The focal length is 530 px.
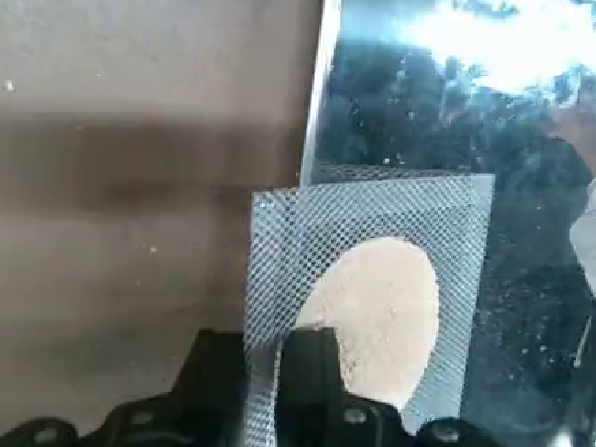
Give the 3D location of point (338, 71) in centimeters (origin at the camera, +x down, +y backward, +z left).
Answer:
(-5.5, -18.6, -1.5)

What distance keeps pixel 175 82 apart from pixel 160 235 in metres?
0.052

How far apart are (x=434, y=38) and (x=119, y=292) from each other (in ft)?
0.482

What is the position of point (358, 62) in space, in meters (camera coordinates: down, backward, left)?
(-0.058, -0.187, -0.022)

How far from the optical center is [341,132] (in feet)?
0.632

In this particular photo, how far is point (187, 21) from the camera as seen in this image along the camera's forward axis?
0.546 ft

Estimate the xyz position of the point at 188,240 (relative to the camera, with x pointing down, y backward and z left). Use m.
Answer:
(0.006, -0.187, 0.038)

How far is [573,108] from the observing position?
22.4cm

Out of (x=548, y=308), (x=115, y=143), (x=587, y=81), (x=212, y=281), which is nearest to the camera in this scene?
(x=115, y=143)

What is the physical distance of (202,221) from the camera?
0.612ft

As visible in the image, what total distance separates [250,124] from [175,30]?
0.129ft

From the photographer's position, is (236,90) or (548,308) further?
(548,308)

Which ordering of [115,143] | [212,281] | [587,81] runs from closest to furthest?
[115,143] → [212,281] → [587,81]

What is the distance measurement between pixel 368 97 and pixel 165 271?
0.317ft

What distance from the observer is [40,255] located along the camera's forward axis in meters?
0.172

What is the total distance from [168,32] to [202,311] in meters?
0.099

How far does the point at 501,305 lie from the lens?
0.241 metres

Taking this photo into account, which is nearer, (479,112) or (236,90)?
(236,90)

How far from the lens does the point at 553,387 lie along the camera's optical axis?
26.7 cm

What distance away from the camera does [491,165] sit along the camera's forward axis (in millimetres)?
218

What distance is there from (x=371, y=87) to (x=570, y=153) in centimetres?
10.3

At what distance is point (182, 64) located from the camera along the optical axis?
0.170 m
